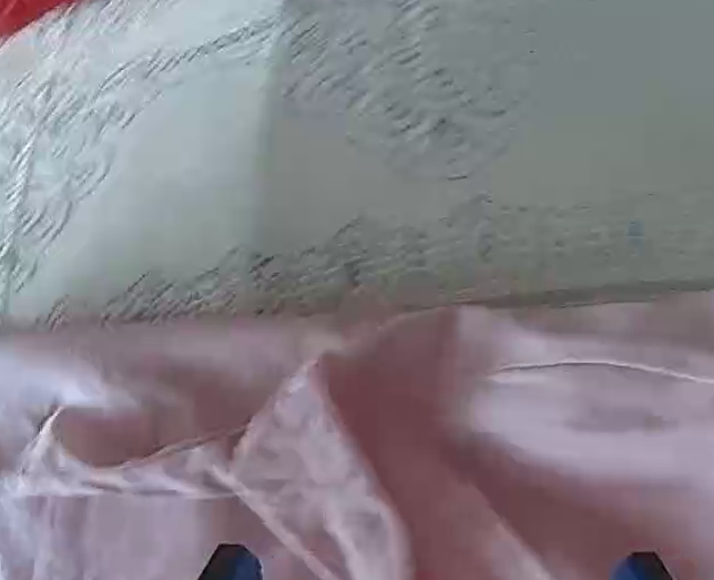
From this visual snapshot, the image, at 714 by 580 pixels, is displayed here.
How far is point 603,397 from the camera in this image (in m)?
0.182

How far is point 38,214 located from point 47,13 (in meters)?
0.177

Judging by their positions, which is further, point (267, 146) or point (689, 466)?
point (267, 146)

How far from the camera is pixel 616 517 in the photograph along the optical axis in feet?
0.574

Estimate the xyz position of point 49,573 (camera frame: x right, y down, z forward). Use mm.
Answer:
(-129, 110, 243)

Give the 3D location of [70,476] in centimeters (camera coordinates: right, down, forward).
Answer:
(-11.8, 7.1, 25.3)

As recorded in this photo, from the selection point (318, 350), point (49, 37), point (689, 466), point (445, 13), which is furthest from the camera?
point (49, 37)

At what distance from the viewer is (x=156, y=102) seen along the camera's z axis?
323mm

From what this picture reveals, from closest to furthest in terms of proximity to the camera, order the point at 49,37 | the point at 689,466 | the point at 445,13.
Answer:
the point at 689,466 < the point at 445,13 < the point at 49,37

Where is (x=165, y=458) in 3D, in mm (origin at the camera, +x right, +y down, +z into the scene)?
(-71, 60, 240)

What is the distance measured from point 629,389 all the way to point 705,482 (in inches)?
1.37

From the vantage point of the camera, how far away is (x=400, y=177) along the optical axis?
0.251m

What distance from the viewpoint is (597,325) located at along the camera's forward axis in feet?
0.626

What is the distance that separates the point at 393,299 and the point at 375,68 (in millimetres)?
106

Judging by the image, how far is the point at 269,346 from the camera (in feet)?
0.802

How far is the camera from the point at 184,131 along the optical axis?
0.306 m

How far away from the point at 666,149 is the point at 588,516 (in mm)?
127

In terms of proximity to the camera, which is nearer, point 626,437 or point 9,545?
point 626,437

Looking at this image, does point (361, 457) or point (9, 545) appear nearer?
point (361, 457)

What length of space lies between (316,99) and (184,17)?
4.72 inches

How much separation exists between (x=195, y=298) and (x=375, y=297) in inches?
2.99

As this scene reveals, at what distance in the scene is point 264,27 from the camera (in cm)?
31.3

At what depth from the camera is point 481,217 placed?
232mm
